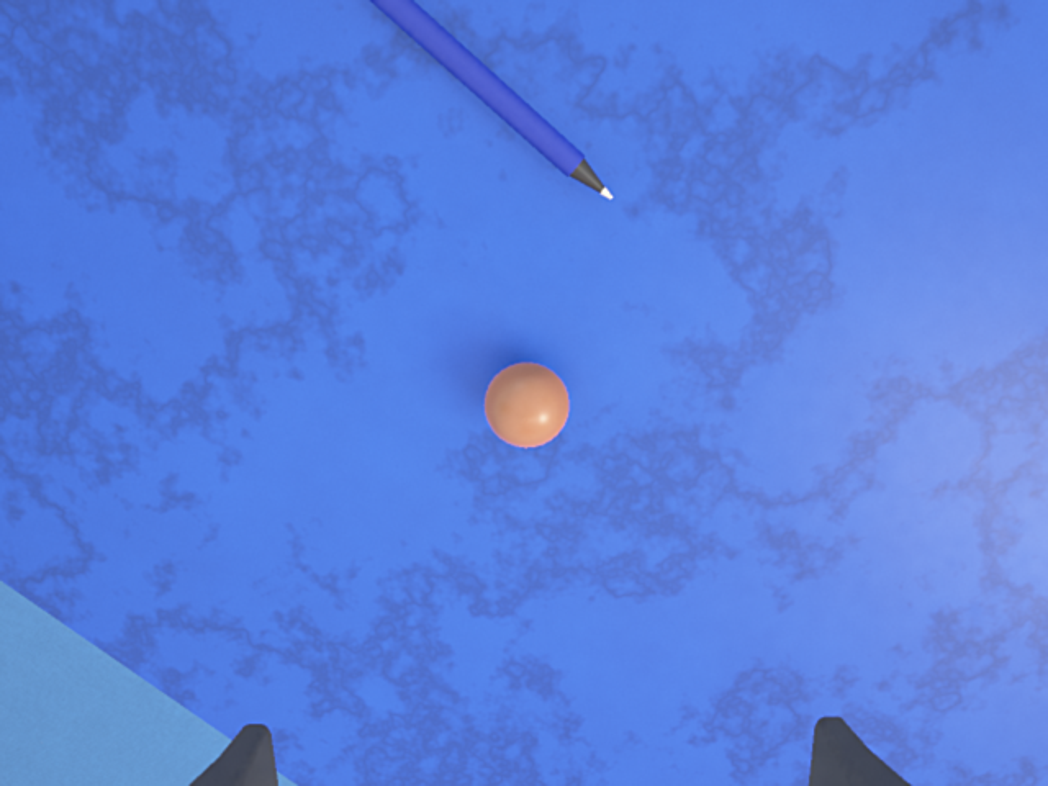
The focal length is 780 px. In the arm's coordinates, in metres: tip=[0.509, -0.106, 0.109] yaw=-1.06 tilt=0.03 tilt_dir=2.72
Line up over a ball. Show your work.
Ball: at (526, 405)
Going straight down, the gripper lands at: (546, 448)
Error right in the picture ≈ -0.005 m
Error up in the picture ≈ 0.024 m
Picture right, in the arm's axes = (cos(yaw), sin(yaw)) = (cos(-1.06), sin(-1.06)) = (0.489, -0.872)
Picture up, in the arm's axes = (-sin(yaw), cos(yaw)) = (0.872, 0.489)
Move = error right × picture right + error up × picture up = -0.005 × (0.489, -0.872) + 0.024 × (0.872, 0.489) = (0.018, 0.016) m
Goal = tip + move = (0.509, -0.106) + (0.018, 0.016) = (0.527, -0.090) m
Distance to move = √(0.018² + 0.016²) = 0.024 m
Lined up before the move (within 0.02 m)? 0.024 ≥ 0.02, so no
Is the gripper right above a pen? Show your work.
Pen: at (490, 90)
Going straight down, the gripper lands at: (546, 448)
Error right in the picture ≈ -0.014 m
Error up in the picture ≈ 0.109 m
Picture right, in the arm's axes = (cos(yaw), sin(yaw)) = (cos(-1.06), sin(-1.06)) = (0.489, -0.872)
Picture up, in the arm's axes = (-sin(yaw), cos(yaw)) = (0.872, 0.489)
Move = error right × picture right + error up × picture up = -0.014 × (0.489, -0.872) + 0.109 × (0.872, 0.489) = (0.088, 0.066) m
Goal = tip + move = (0.509, -0.106) + (0.088, 0.066) = (0.597, -0.040) m
Distance to move = √(0.088² + 0.066²) = 0.110 m
Lined up (within 0.02 m)? 0.110 ≥ 0.02, so no
